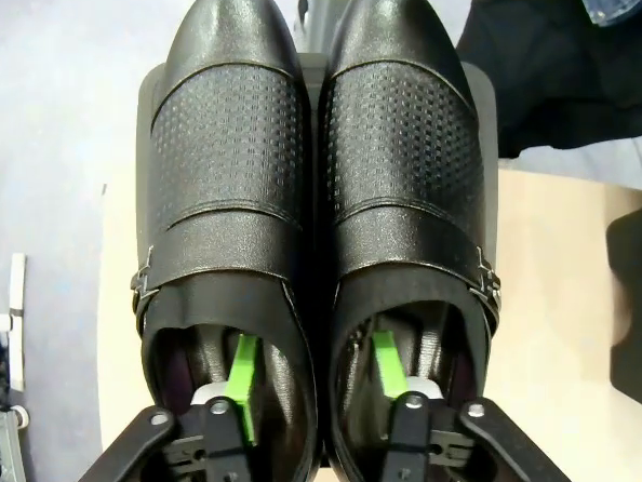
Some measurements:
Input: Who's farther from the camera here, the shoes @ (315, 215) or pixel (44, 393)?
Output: Pixel (44, 393)
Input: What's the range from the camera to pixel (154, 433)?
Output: 3.6 in
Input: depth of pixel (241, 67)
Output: 5.9 in
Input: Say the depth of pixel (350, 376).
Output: 5.0 in
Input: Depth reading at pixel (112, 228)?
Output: 12.3 in
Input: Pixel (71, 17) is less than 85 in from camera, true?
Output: Yes
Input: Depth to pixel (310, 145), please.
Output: 6.6 in
